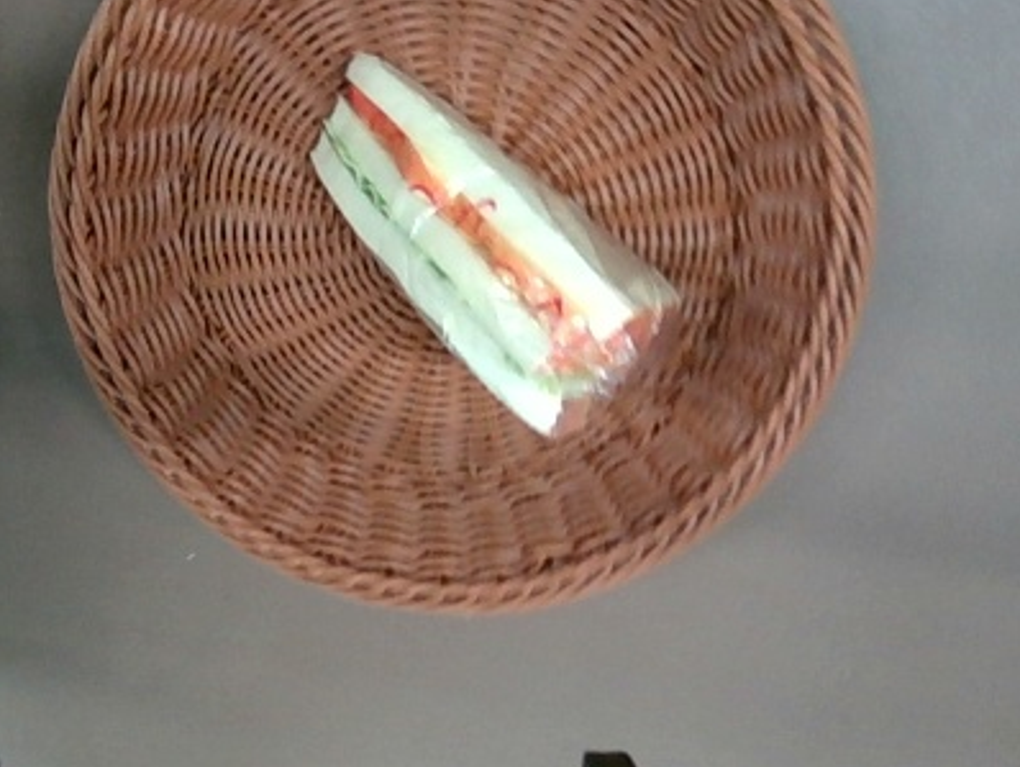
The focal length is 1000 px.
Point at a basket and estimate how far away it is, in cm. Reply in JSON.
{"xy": [221, 375], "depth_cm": 41.4}
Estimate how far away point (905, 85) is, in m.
0.380
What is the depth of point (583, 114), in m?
0.377
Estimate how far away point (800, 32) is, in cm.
32.3
